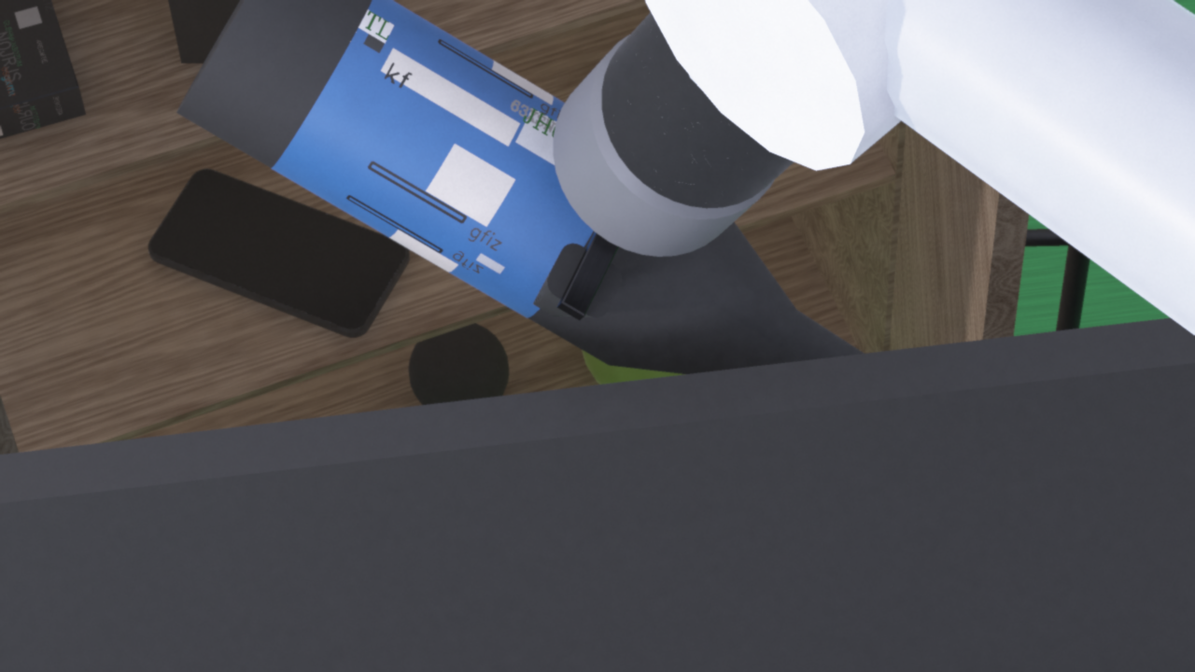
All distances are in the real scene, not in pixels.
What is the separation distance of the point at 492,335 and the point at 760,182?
1.15m

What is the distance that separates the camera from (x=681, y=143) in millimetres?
1169

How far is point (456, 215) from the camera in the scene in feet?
4.22

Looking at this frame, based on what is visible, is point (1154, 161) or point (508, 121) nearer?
point (1154, 161)

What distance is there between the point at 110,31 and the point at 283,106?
26.24 inches

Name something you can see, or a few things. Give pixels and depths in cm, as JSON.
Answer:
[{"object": "bottle", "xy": [473, 179], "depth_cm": 128.0}]

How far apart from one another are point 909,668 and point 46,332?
82.6cm

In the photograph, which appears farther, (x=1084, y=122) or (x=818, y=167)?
(x=818, y=167)

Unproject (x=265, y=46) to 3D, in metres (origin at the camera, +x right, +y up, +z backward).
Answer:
(-0.118, 0.103, -1.267)

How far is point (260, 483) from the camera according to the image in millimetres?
1255

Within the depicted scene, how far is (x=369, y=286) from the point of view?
2113 mm

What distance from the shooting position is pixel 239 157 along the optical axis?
7.144 ft

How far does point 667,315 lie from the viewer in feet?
4.25

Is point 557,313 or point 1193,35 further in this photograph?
point 557,313

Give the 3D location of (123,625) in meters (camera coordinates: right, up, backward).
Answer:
(-0.177, -0.109, -1.328)

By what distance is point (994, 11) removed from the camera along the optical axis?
1.02 metres

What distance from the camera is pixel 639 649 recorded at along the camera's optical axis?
4.572 ft

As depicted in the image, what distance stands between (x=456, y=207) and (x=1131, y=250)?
35.7 centimetres
